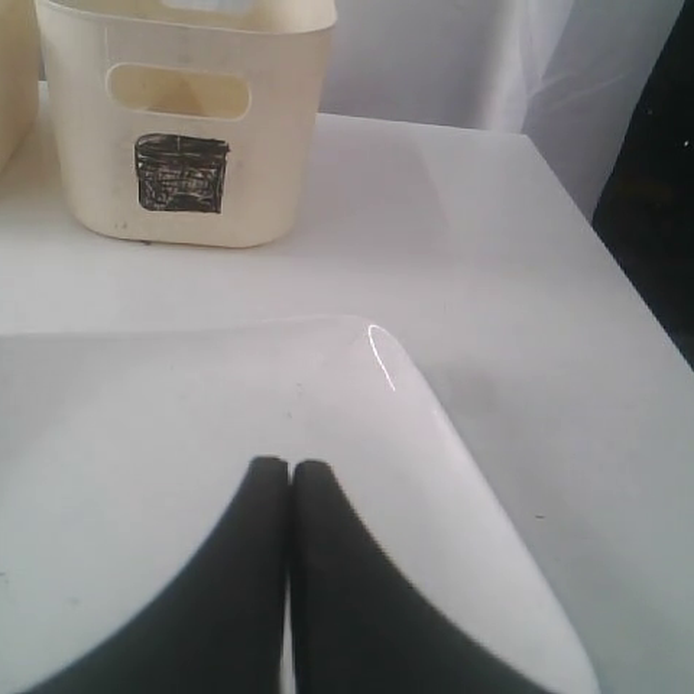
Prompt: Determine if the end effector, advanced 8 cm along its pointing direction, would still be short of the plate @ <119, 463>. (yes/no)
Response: Yes.

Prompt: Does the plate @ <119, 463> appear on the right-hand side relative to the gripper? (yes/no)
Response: No.

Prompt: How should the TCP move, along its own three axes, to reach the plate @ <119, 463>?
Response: Left: 7.8 cm / down: 10.9 cm / forward: 19.2 cm.

